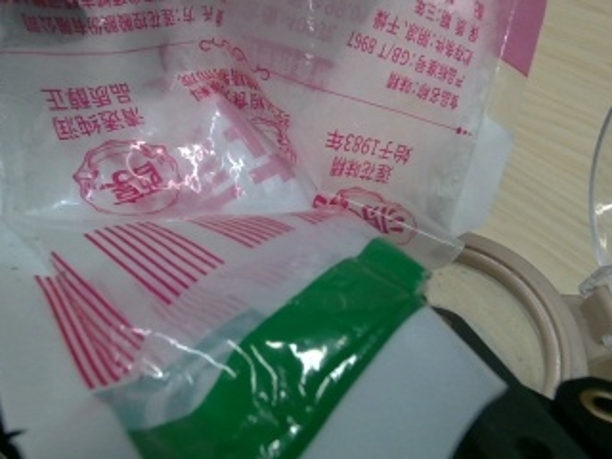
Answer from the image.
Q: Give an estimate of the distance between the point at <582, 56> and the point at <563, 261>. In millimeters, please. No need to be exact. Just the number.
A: 184
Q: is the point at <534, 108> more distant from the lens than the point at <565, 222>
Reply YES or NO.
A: YES
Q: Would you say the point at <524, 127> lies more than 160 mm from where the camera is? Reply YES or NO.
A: YES
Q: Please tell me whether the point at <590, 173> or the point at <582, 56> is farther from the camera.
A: point at <582, 56>
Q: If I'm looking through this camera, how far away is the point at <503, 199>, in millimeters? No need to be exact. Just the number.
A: 253
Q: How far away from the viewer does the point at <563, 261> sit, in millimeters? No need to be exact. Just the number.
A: 224
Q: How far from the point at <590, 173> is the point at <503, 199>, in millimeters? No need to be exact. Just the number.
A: 53
